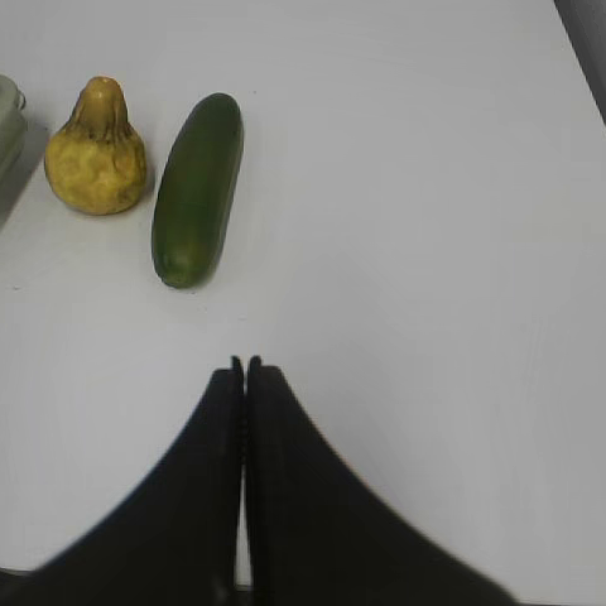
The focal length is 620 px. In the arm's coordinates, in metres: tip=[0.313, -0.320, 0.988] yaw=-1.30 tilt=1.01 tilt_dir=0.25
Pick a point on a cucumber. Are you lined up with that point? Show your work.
Cucumber: at (197, 190)
Going straight down, the gripper lands at: (227, 579)
Offset right in the picture ≈ -0.021 m
Offset up in the picture ≈ 0.229 m
Picture right, in the arm's axes = (cos(yaw), sin(yaw)) = (cos(-1.30), sin(-1.30)) = (0.267, -0.964)
Picture up, in the arm's axes = (-sin(yaw), cos(yaw)) = (0.964, 0.267)
Move = offset right * picture right + offset up * picture up = -0.021 * (0.267, -0.964) + 0.229 * (0.964, 0.267) = (0.215, 0.081) m
Goal = tip + move = (0.313, -0.320) + (0.215, 0.081) = (0.528, -0.239) m
Distance to move = sqrt(0.215^2 + 0.081^2) = 0.230 m
Lined up (within 0.02 m)? 0.230 >= 0.02, so no
